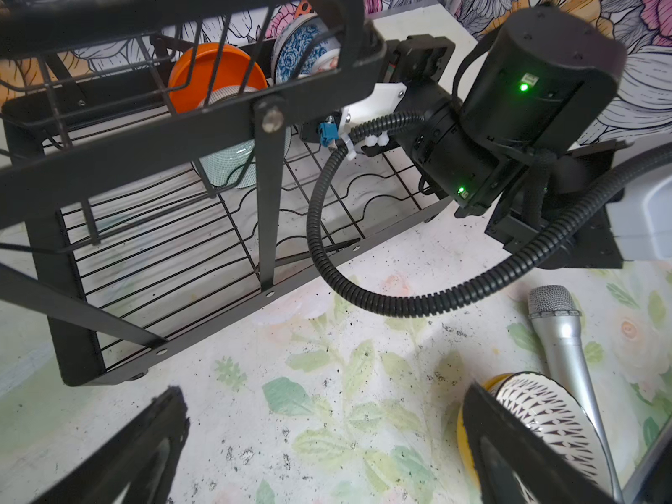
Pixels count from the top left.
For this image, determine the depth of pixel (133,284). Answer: about 11.4 in
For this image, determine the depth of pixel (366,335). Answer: about 12.6 in
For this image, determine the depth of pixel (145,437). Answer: about 2.9 in
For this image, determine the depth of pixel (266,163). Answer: about 4.4 in
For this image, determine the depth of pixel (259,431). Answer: about 10.6 in
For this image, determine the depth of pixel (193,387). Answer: about 10.6 in
